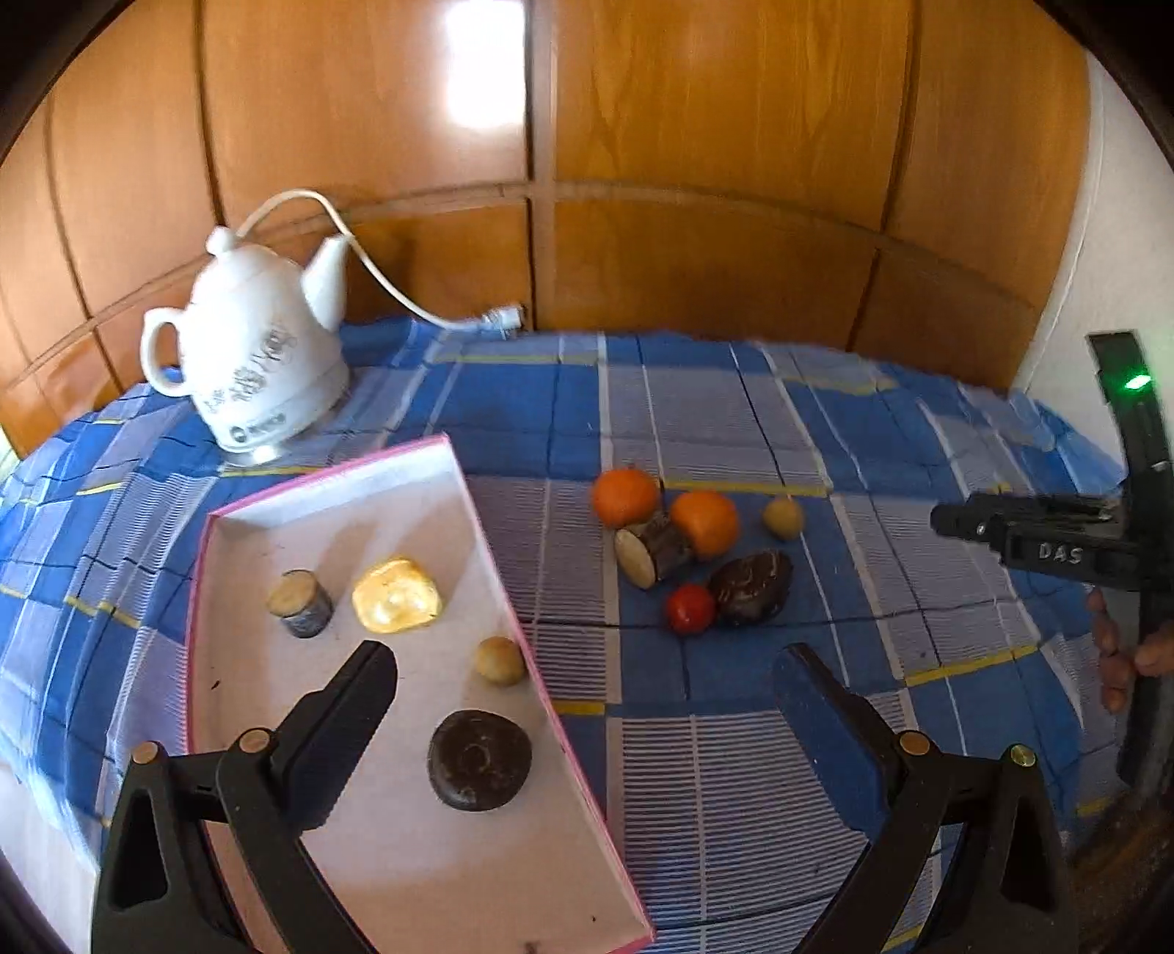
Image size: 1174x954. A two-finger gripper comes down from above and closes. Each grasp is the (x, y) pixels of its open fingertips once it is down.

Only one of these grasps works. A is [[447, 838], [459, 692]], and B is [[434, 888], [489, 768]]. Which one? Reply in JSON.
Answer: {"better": "A", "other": "finger_hits_object"}

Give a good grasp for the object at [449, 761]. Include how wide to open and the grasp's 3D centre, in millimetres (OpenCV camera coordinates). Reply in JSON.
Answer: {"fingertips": [[455, 703], [508, 829]], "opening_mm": 66, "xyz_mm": [-46, 113, 175]}

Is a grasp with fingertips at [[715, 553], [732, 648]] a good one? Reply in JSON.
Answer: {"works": false, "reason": "blocked"}

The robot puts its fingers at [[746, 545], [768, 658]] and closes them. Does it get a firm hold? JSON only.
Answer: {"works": true}

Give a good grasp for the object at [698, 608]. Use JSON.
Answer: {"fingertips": [[651, 609], [790, 598]]}

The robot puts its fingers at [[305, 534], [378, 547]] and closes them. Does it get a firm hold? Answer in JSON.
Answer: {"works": false, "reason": "misses"}

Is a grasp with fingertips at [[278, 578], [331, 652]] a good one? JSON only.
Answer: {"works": true}

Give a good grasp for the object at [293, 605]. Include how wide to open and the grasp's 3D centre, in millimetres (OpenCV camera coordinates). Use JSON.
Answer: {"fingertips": [[274, 642], [339, 580]], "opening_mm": 56, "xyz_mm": [-160, 57, 220]}

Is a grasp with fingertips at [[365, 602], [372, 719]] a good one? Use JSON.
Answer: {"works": false, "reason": "finger_hits_object"}

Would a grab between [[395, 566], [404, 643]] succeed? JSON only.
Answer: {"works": true}

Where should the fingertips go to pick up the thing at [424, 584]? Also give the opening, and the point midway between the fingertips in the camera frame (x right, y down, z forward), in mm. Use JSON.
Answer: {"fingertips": [[398, 550], [402, 663]], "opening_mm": 73, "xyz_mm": [-101, 49, 228]}

